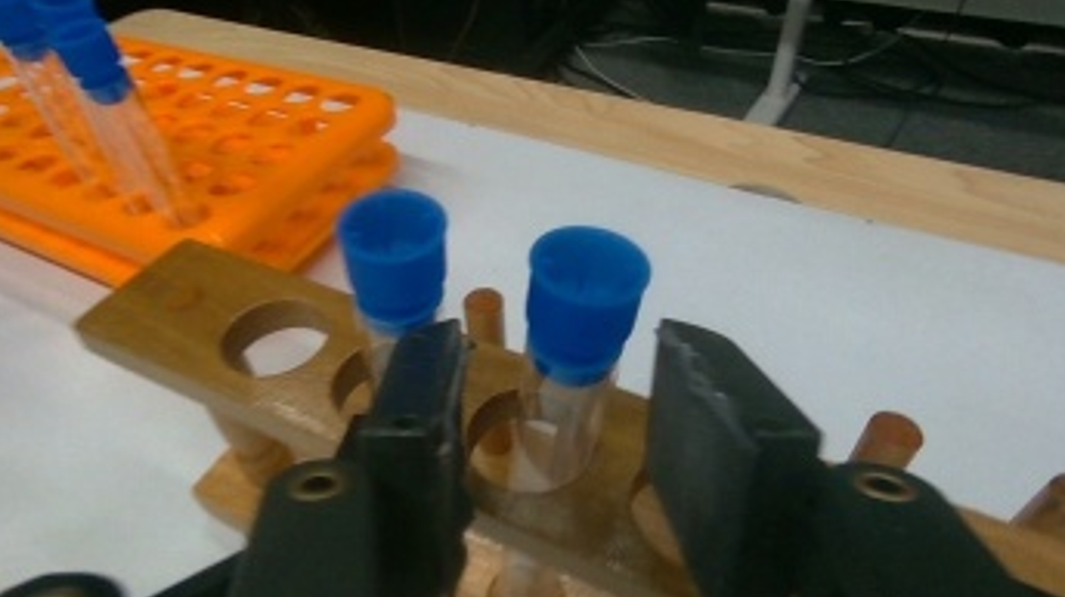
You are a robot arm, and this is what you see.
To set a cup at the far left of the pair in the image, next to which object should it go, the test tube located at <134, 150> or the blue cap located at <589, 267>?
the test tube

If a finger tracing straight across the picture must touch the test tube before the blue cap located at <589, 267>, does it start from the right or left?
left

If a cord tied at the lens exactly reached the blue cap located at <589, 267>, would it be too short for the test tube?
yes

